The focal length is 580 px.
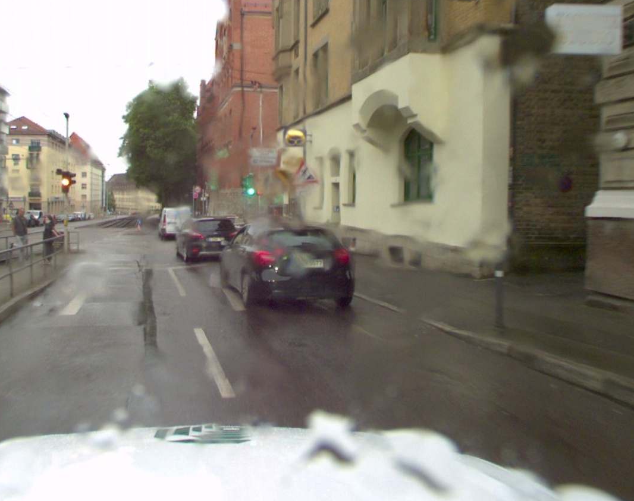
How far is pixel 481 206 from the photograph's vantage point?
11886 mm

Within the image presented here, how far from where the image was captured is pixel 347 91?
18875 millimetres

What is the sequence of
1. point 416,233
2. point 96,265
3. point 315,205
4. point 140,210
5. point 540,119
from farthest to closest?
point 140,210, point 315,205, point 96,265, point 416,233, point 540,119

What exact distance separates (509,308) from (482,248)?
3203mm

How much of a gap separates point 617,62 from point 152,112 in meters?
67.4

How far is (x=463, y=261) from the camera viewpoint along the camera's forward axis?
12.4m

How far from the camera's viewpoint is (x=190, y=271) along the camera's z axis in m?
15.0

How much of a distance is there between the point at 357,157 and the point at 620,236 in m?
10.4

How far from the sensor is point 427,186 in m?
14.6

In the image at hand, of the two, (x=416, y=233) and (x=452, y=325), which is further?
(x=416, y=233)

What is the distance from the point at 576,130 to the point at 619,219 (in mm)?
4231

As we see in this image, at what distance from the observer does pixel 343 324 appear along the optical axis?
8707mm

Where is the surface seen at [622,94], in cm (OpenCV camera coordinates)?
(381, -203, 839)

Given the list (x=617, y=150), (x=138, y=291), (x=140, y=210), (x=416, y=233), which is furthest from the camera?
(x=140, y=210)

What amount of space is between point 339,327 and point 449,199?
5379 mm

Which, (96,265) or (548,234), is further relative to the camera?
(96,265)

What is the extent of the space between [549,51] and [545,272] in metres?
5.28

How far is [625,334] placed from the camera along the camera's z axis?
7032 mm

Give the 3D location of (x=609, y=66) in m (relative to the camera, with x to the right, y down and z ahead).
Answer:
(3.74, -2.46, 8.55)

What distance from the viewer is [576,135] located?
40.3 ft

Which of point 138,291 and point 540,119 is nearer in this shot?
point 138,291

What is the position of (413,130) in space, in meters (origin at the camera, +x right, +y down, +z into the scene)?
(2.23, -3.00, 15.11)

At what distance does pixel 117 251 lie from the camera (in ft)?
73.0
